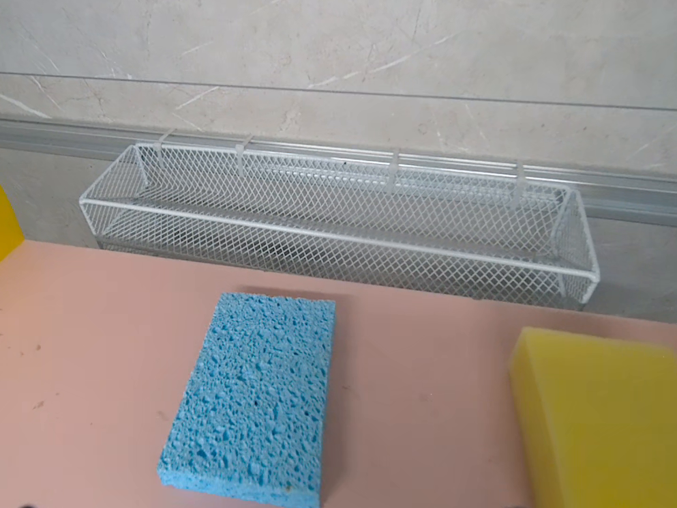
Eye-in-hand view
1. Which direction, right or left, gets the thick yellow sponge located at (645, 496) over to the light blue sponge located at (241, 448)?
left
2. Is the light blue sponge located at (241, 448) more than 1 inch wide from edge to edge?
yes
